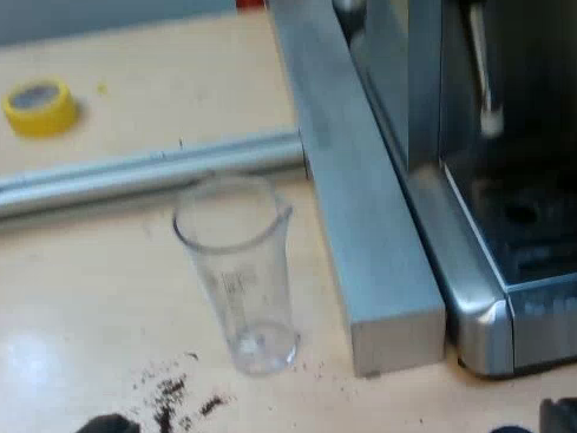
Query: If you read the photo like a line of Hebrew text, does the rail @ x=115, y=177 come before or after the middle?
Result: after
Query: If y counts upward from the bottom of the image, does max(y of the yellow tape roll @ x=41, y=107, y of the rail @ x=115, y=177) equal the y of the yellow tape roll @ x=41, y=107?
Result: yes
